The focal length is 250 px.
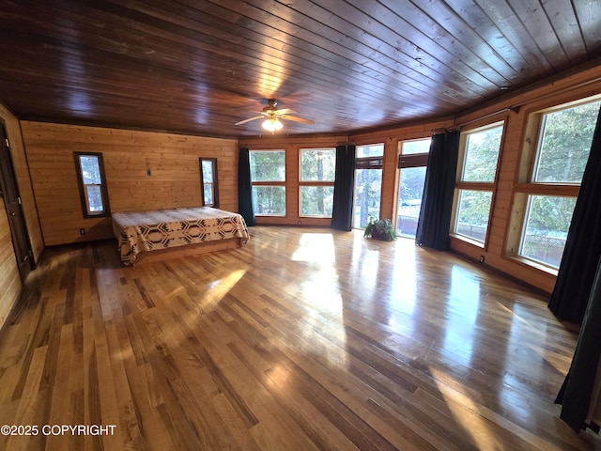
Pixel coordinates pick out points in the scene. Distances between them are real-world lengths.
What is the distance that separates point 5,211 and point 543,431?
17.1 feet

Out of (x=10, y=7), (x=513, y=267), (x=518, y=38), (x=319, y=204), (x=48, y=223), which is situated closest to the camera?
(x=10, y=7)

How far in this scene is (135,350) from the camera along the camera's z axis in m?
2.04

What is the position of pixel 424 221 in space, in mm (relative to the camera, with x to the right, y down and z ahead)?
(2506, -85, 5051)

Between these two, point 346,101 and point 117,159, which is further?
point 117,159

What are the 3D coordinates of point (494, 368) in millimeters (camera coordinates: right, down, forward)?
(1447, 1068, 1871)

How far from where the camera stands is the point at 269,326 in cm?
238

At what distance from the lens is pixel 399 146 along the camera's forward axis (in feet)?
18.2

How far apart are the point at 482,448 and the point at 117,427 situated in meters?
1.99

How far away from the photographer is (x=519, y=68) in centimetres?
263

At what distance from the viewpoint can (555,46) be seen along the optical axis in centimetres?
220

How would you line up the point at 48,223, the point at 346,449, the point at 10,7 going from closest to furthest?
the point at 346,449 < the point at 10,7 < the point at 48,223

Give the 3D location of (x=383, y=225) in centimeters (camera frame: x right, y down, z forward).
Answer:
(189, 1, 570)

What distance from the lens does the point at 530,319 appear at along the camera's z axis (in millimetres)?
2504

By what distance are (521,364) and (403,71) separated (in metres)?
2.85

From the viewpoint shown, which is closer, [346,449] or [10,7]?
[346,449]

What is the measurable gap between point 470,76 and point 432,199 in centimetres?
241

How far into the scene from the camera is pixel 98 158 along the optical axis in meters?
5.12

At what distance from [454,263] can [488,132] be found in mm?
2162

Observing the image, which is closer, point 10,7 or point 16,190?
point 10,7

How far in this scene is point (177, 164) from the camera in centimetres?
607

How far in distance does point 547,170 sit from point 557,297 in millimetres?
1557

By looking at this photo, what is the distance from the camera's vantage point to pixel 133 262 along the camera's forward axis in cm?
396
